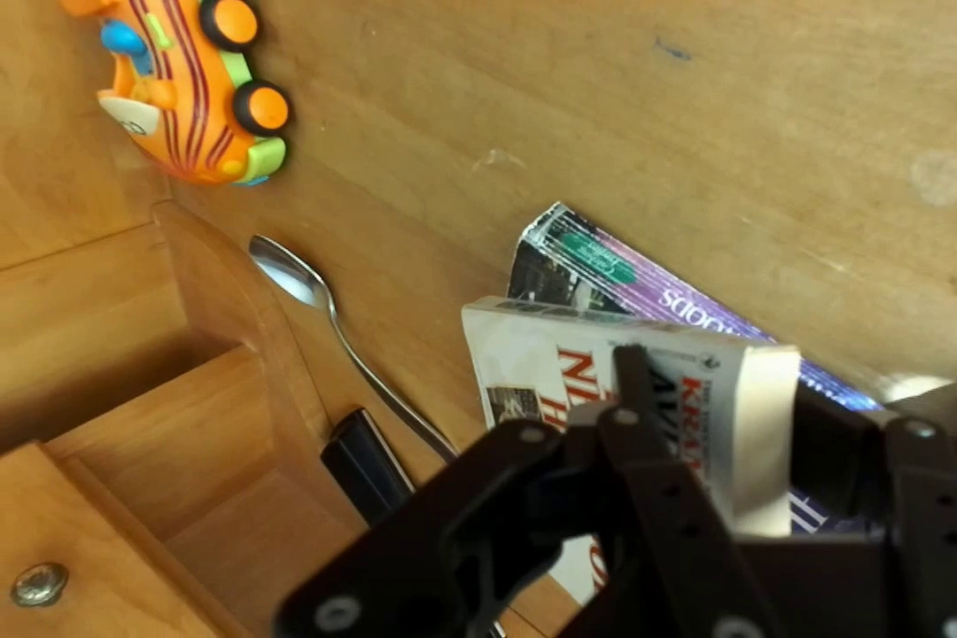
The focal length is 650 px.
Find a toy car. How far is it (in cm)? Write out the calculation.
Position in the image: (190, 89)
Opposite edges: (98, 93), (285, 93)
Apparent size = 285 - 98 = 187 px
Actual size ~ 10.1 cm
Depth = focal length * actual size / apparent size = 650 * 10.1 / 187 = 35.1 cm
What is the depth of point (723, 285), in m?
0.25
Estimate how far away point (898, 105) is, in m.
0.19
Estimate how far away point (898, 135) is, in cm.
19.3
